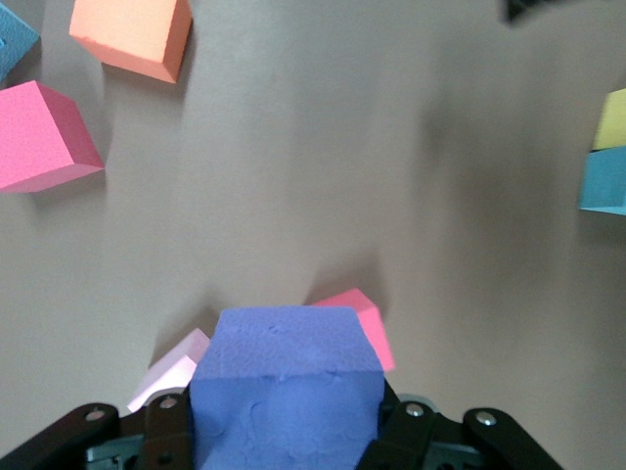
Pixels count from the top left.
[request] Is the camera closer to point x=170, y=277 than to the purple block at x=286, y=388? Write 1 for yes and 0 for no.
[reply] 0
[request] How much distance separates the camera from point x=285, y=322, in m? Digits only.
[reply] 0.142
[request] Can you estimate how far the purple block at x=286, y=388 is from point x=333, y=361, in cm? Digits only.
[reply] 1.7
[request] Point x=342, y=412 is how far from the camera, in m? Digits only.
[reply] 0.111
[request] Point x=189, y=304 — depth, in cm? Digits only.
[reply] 35.3
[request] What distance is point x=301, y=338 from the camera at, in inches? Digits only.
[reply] 5.1
